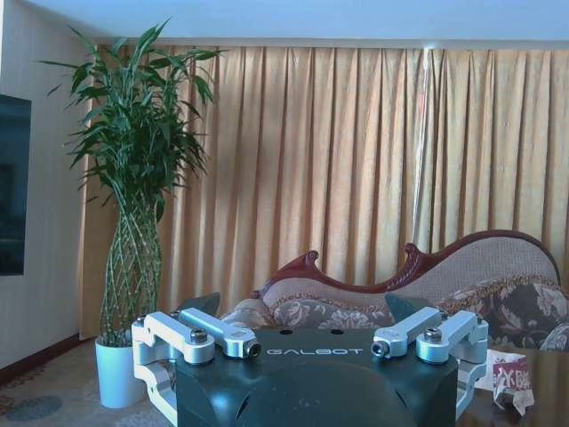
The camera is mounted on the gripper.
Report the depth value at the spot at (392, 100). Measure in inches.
99.2in

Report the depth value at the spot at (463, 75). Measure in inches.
98.6in

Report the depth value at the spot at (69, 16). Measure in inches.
86.4in

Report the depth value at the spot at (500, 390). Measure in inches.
21.3in

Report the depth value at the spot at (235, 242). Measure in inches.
104.2in

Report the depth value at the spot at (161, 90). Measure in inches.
85.5in

